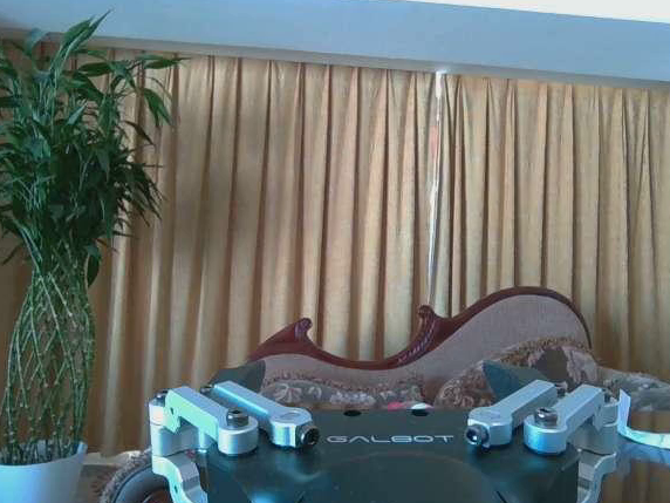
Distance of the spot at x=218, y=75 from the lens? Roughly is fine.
2.7 metres
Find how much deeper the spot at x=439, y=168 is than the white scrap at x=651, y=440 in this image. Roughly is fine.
2.0 metres
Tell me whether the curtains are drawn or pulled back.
The curtains are drawn, with only a narrow gap where they meet.
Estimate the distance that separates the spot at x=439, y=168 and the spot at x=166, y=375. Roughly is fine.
2.0 metres
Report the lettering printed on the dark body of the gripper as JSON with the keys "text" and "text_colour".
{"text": "GALBOT", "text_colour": "white"}
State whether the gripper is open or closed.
The gripper is open, with its two sides spread wide apart.
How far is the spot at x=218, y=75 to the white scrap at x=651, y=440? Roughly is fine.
2.7 metres
